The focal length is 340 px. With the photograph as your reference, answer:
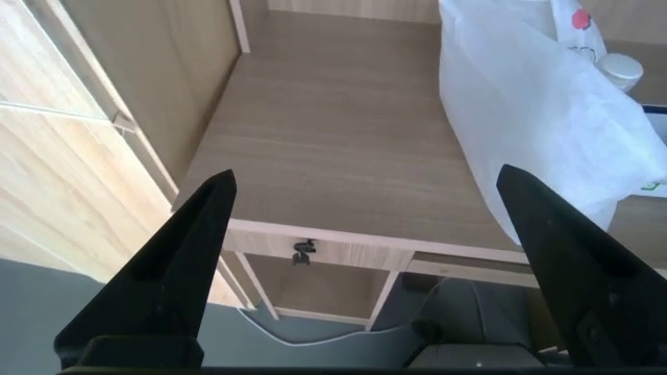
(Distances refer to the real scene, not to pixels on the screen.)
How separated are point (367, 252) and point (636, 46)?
668 mm

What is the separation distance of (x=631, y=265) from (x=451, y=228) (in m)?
0.35

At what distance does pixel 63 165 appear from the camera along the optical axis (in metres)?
0.46

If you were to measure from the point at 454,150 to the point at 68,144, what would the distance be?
1.637 feet

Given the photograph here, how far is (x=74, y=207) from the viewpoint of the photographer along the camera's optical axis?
571 millimetres

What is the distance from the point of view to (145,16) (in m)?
0.37

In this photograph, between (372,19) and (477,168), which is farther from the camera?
(372,19)

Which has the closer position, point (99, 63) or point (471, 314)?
point (99, 63)

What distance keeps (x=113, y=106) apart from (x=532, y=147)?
16.80 inches

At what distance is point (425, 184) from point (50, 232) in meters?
0.75

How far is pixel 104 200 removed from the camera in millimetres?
529

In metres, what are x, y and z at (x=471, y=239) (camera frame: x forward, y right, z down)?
(0.419, 0.170, 0.053)

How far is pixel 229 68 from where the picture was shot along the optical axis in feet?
1.92

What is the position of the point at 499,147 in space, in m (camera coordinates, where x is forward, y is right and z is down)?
(0.381, 0.187, -0.053)

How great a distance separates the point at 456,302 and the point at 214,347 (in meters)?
0.74

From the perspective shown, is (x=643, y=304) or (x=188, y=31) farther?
(x=188, y=31)

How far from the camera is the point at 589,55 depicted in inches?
17.63

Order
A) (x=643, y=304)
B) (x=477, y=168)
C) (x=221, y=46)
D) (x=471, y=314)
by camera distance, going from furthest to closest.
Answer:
(x=471, y=314) → (x=221, y=46) → (x=477, y=168) → (x=643, y=304)

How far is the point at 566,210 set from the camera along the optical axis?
0.321 feet

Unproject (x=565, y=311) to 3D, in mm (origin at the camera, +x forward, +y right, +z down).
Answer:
(94, 64, 32)

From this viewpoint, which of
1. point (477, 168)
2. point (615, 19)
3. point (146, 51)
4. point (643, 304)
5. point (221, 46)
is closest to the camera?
point (643, 304)

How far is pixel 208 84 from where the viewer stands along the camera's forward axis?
1.735ft

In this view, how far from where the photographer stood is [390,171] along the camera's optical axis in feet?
1.55
